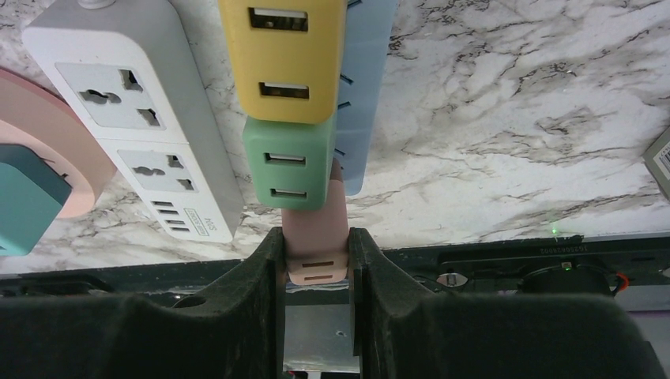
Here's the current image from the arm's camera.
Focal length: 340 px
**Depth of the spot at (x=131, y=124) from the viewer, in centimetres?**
approx. 15.8 centimetres

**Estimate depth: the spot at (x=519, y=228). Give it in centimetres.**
approx. 26.0 centimetres

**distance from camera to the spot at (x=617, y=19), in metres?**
approx. 0.134 metres

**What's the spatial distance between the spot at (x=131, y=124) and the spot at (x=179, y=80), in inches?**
approx. 1.3 inches

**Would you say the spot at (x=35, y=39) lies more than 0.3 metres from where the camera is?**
no

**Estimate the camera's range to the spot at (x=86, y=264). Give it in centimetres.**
approx. 38.5 centimetres

